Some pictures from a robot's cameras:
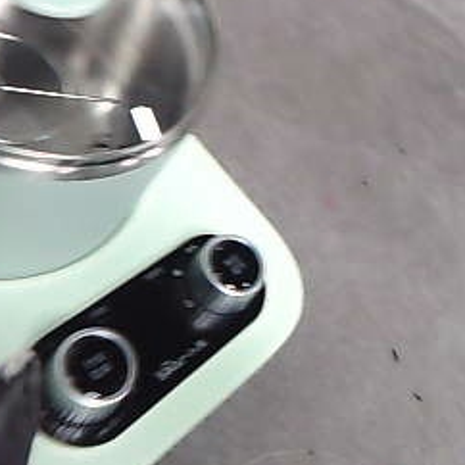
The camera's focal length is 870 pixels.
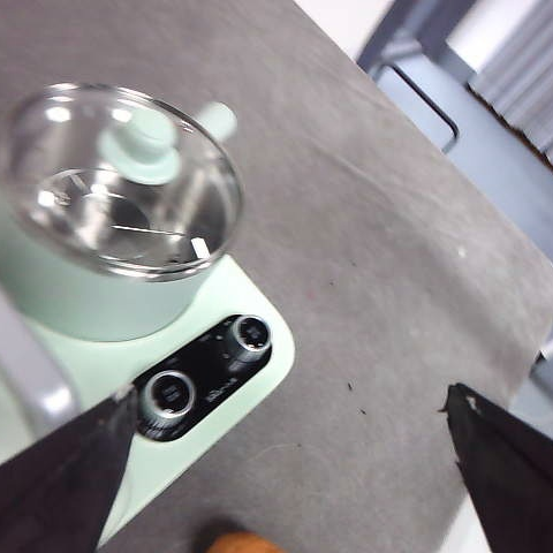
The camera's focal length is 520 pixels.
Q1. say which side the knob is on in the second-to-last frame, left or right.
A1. left

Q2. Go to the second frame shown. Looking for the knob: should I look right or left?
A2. left

